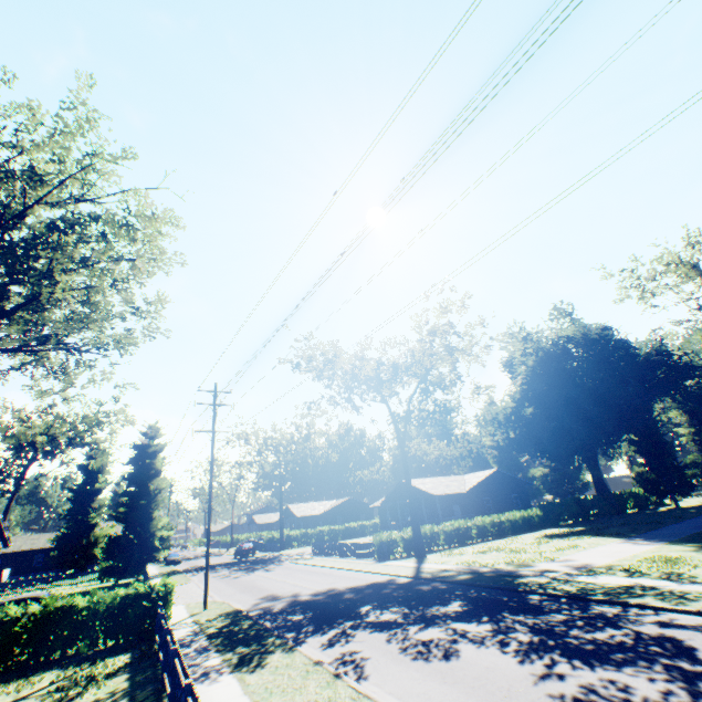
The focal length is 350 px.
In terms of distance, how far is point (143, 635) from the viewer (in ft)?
48.0

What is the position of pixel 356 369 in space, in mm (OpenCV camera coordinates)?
(532, 1775, 32563)

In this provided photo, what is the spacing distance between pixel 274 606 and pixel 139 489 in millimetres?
28312

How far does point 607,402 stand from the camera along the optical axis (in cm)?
4209

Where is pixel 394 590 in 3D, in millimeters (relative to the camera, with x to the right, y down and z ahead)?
(2065, 11446, 16847)

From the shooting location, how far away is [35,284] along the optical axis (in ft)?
51.0

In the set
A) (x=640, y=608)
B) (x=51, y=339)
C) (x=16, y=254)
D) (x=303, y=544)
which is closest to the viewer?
(x=640, y=608)

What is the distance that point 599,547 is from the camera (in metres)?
21.3

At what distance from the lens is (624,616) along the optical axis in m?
10.1

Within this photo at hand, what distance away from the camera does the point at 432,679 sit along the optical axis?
308 inches

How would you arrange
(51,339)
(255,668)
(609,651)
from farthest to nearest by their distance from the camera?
(51,339) > (255,668) > (609,651)

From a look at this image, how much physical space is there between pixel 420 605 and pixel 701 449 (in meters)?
75.5

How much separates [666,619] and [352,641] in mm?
8672

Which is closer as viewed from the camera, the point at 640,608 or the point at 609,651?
the point at 609,651

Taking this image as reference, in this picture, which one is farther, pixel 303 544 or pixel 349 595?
pixel 303 544

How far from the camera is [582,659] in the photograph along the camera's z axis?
784 centimetres

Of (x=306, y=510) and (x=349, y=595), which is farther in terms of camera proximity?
(x=306, y=510)

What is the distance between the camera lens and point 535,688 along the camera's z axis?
695 cm

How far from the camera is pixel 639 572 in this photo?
14.6 meters

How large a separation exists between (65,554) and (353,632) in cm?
6491

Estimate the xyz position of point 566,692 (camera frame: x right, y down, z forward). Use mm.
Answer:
(4061, 6437, 6661)

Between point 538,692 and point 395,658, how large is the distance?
147 inches

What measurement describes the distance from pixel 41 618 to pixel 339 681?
40.1ft
